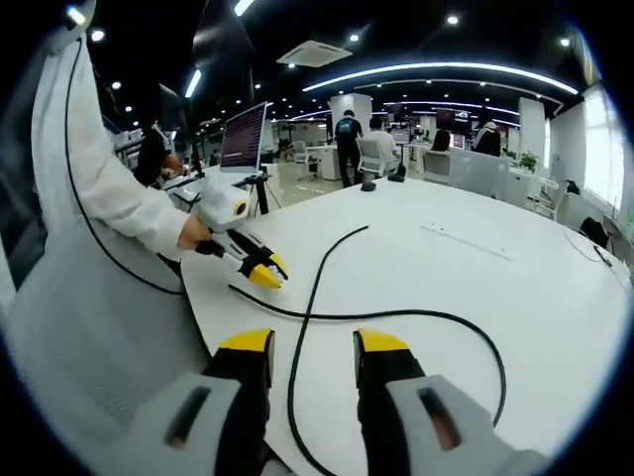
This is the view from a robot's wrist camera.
(1) please estimate depth for the spot at pixel (373, 372)
[A] 14.3 cm
[B] 28.6 cm
[C] 7.2 cm
[D] 57.0 cm
Solution: [C]
(2) What is the depth value of the spot at pixel (407, 292)?
[A] 63.9 cm
[B] 16.4 cm
[C] 32.3 cm
[D] 126.2 cm
Solution: [C]
(3) Tell me how far into the scene the spot at pixel (281, 146) sits, measured from the camera.
[A] 931.9 cm
[B] 534.2 cm
Solution: [B]
